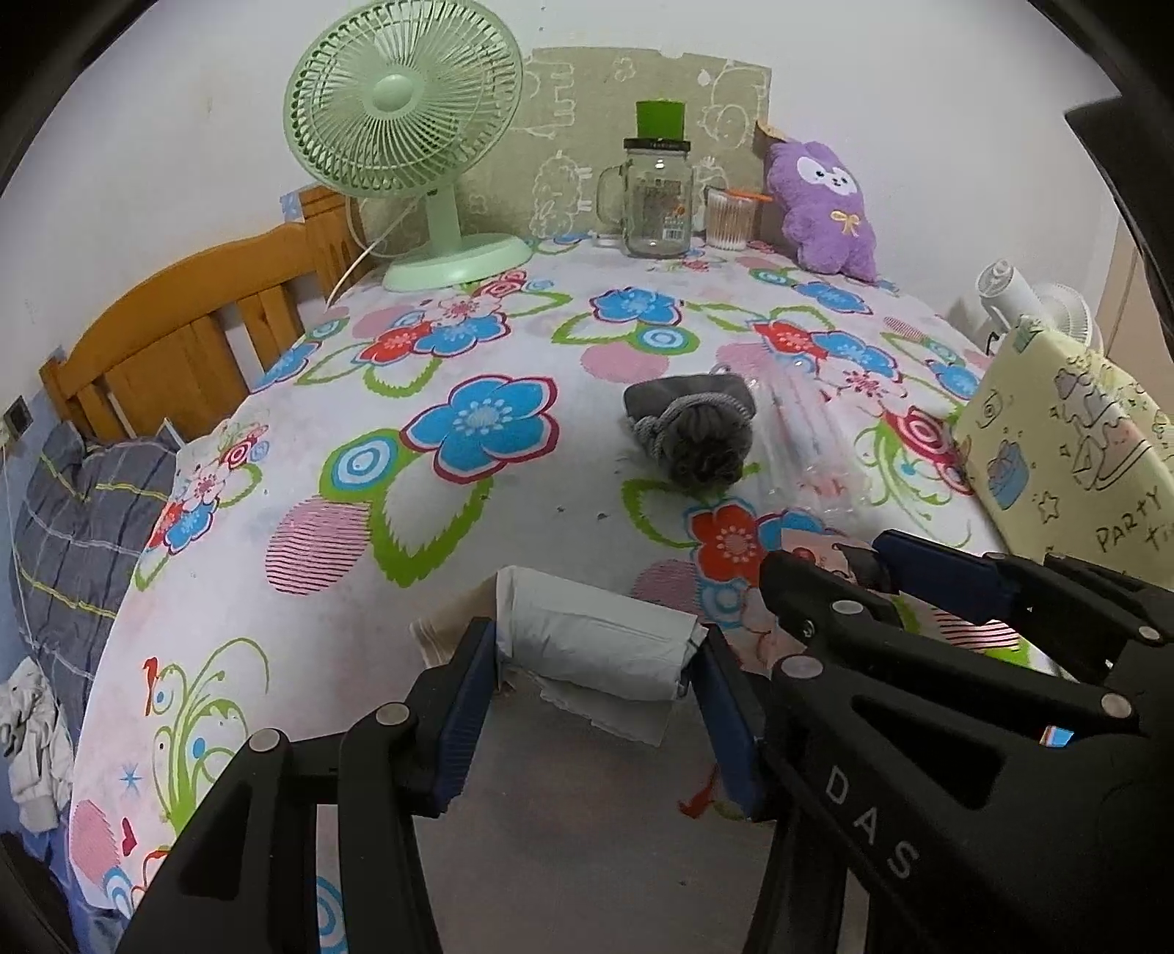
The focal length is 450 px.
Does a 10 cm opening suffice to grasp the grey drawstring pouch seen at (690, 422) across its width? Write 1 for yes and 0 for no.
1
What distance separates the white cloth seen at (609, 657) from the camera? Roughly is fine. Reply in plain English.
Roughly 10 cm.
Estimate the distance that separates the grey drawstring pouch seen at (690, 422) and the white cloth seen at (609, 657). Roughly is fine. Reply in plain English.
Roughly 10 cm.
